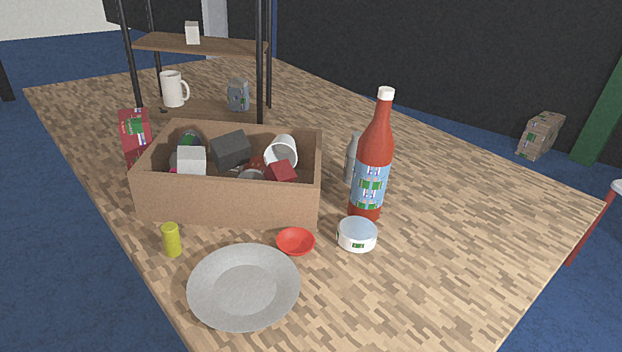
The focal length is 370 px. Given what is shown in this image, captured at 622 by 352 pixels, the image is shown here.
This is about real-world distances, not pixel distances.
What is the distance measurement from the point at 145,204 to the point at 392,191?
57.7 cm

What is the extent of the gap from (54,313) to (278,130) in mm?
1108

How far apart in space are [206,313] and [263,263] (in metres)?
0.14

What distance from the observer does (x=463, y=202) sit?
932 mm

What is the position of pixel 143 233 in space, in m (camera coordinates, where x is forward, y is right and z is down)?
(0.761, -0.343, 0.118)

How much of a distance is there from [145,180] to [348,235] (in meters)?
0.42

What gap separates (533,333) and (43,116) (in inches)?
73.19

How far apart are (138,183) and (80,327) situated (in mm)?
886

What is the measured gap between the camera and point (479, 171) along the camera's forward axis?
1.06m

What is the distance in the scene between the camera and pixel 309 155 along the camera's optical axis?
972 millimetres

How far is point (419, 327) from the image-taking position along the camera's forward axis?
2.047ft

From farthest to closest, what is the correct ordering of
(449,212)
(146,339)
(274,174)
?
1. (146,339)
2. (449,212)
3. (274,174)

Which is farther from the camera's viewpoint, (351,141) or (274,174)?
(351,141)

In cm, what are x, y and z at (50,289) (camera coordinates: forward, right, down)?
(141.5, -99.2, 43.1)

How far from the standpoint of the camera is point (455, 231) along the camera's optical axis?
2.742ft

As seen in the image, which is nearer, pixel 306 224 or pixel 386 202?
pixel 306 224

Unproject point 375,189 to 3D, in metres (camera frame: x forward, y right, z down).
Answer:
(0.785, 0.136, 0.029)

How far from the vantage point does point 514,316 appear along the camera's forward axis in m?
0.66

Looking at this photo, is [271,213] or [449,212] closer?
[271,213]

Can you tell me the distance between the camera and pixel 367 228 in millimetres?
770

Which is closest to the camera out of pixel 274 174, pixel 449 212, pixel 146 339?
pixel 274 174

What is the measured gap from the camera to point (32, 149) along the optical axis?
7.264 ft

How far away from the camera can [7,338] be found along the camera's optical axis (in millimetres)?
1245
